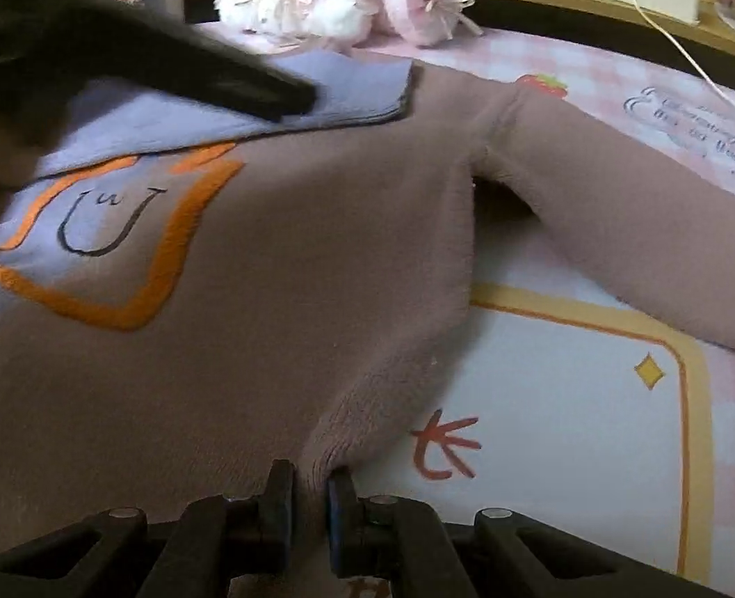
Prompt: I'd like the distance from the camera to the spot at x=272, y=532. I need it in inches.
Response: about 3.4 inches

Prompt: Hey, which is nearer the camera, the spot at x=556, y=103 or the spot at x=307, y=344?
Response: the spot at x=307, y=344

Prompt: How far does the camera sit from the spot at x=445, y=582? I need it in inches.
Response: about 2.5 inches

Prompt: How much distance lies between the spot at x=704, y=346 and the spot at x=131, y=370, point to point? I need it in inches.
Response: about 9.1 inches

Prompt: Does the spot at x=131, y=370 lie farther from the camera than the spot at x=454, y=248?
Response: nope

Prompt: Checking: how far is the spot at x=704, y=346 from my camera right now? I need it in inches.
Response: about 7.5 inches

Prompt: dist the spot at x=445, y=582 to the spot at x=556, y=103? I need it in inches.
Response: about 10.7 inches

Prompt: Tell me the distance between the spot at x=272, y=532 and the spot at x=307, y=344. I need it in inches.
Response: about 3.6 inches

